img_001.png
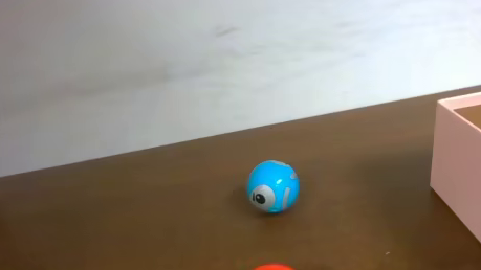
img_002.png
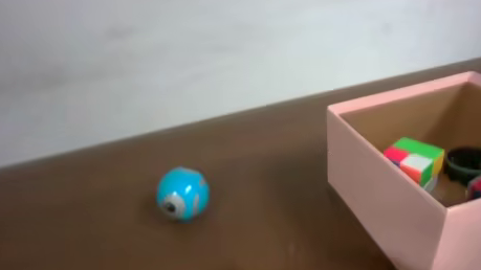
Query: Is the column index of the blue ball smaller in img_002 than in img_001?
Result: yes
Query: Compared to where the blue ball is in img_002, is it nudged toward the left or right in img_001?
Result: right
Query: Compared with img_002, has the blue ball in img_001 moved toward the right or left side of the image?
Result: right
